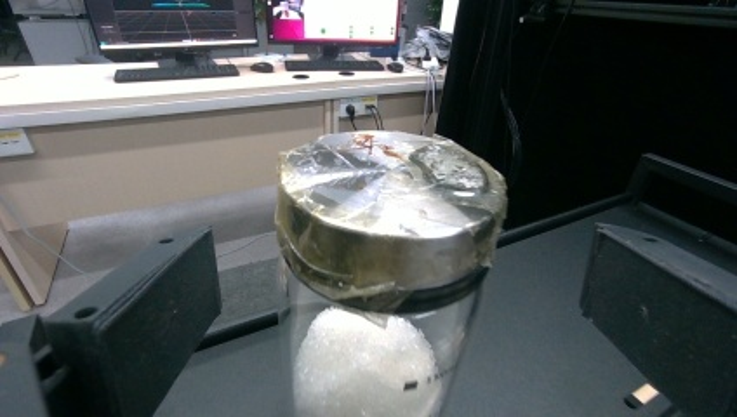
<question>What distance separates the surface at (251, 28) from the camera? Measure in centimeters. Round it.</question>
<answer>178 cm.</answer>
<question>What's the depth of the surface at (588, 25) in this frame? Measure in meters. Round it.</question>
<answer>1.08 m.</answer>
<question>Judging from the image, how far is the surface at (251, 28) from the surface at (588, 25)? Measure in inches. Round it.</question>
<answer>56 in.</answer>
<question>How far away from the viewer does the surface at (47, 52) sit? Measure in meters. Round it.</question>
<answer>3.59 m.</answer>
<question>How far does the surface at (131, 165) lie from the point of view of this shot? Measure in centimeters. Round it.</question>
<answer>137 cm.</answer>
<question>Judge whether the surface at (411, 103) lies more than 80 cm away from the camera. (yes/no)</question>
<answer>Yes.</answer>
